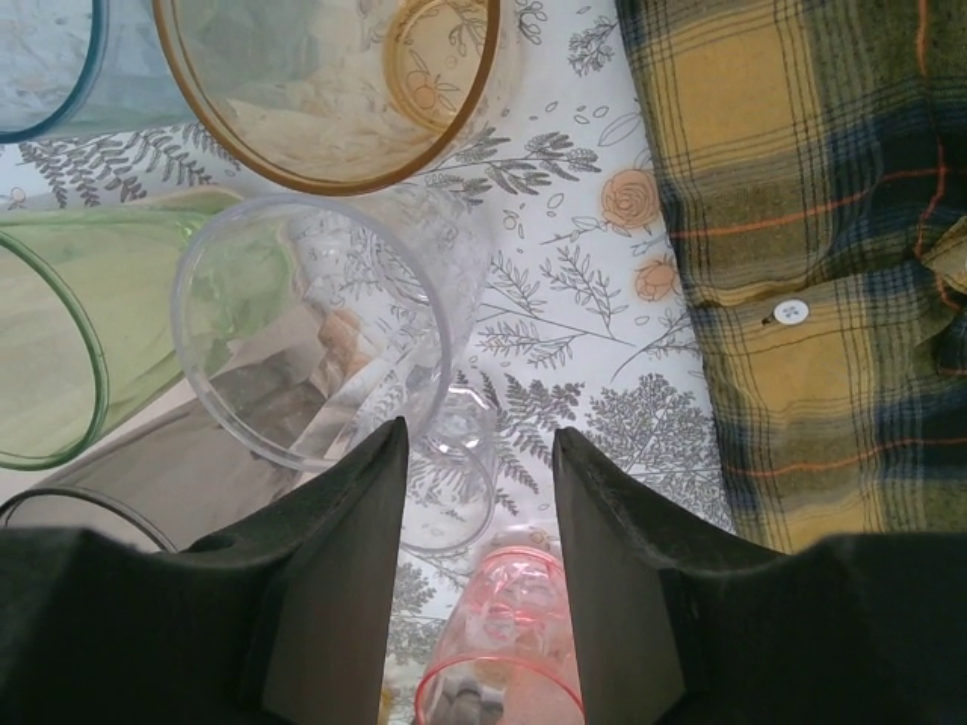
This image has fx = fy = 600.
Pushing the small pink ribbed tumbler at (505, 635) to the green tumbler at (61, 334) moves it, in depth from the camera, closer
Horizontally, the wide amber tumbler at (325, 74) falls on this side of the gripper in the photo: left
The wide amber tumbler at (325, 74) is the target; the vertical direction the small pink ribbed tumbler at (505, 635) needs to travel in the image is up.
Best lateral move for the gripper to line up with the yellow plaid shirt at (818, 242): right.
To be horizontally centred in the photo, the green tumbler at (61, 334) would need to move right.
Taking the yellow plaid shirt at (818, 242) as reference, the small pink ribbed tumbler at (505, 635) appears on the left side in the photo.
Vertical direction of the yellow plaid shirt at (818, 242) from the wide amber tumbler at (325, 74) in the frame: down
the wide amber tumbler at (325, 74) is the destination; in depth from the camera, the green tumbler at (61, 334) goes farther
